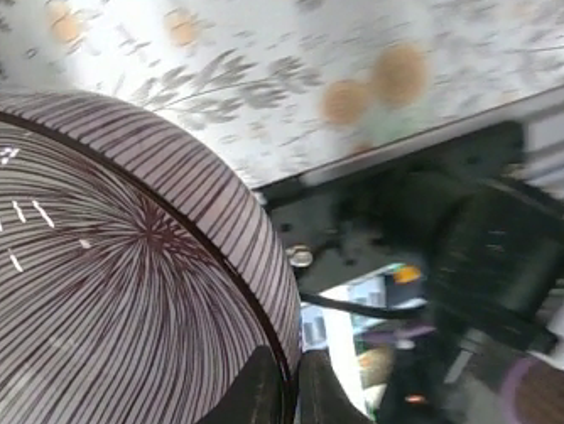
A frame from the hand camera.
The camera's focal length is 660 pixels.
Relative to the spot at (210, 284), the spot at (498, 78) is further back by 26.4 centimetres.
In terms of distance to the camera, between the spot at (54, 338) and the spot at (412, 14) the larger belongs to the spot at (412, 14).
The distance between the lens and the spot at (83, 323) is 19.3 centimetres.
The distance from the spot at (210, 284) to the spot at (223, 44) is 20.9 centimetres.
The spot at (328, 102) is at a depth of 39.5 centimetres.
From the viewpoint of this photo, the spot at (223, 44) is 35.8 centimetres away.
